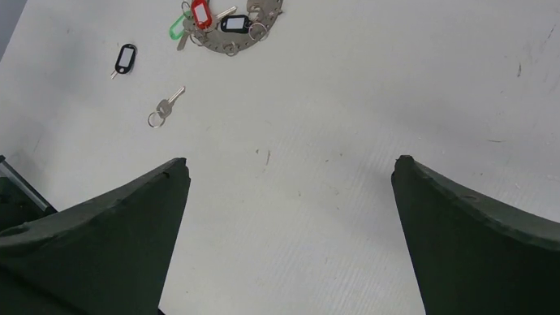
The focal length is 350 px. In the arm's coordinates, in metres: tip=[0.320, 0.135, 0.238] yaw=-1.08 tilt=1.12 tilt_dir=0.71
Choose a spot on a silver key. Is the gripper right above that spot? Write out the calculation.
Silver key: pixel (165, 105)
Spot straight below the gripper: (382, 180)
Offset right in the image ≈ -0.288 m
Offset up in the image ≈ 0.105 m
Image right, in the arm's axes = (cos(yaw), sin(yaw)) = (cos(-1.08), sin(-1.08)) = (0.471, -0.882)
Image up, in the arm's axes = (-sin(yaw), cos(yaw)) = (0.882, 0.471)
Move = offset right × image right + offset up × image up = -0.288 × (0.471, -0.882) + 0.105 × (0.882, 0.471) = (-0.043, 0.303) m
Goal = tip + move = (0.320, 0.135) + (-0.043, 0.303) = (0.277, 0.438) m
Length of the move = √((-0.043)² + 0.303²) = 0.306 m
Lined up (within 0.02 m)? 0.306 ≥ 0.02, so no
